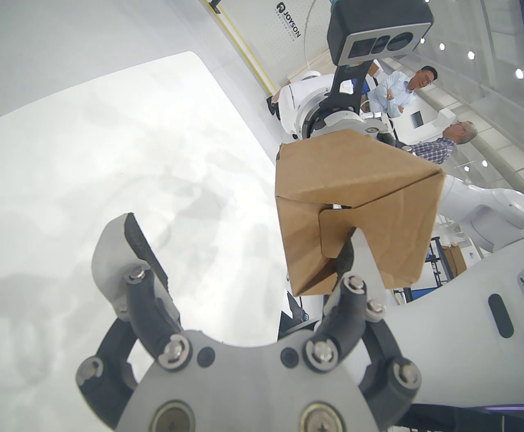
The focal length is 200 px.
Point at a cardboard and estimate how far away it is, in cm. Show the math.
Location: (391, 189)
Opposite edges: (279, 216), (438, 203)
Apparent span = sqrt((438 - 279)^2 + (216 - 203)^2) = 160 px
True span ≈ 7.9 cm
Depth = focal length * true span / apparent span = 200 * 7.9 / 160 = 9.9 cm
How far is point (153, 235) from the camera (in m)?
0.299
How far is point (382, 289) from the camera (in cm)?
8.5
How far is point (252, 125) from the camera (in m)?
2.002
